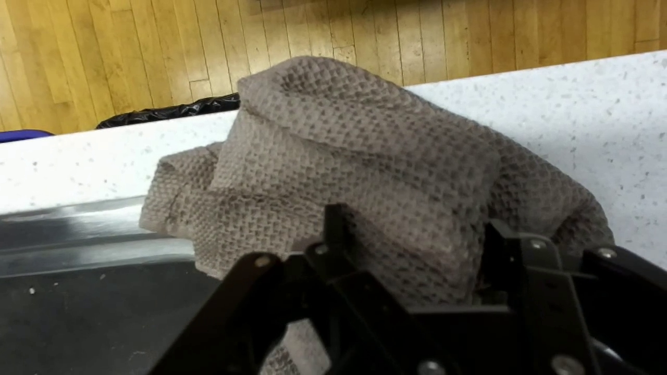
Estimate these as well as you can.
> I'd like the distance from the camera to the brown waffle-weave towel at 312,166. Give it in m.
0.157 m
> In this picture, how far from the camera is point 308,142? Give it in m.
0.156 m
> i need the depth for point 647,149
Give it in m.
0.187 m
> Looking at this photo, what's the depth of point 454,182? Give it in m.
0.136 m
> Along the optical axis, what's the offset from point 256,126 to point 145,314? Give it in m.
0.062 m
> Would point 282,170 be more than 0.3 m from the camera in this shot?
No
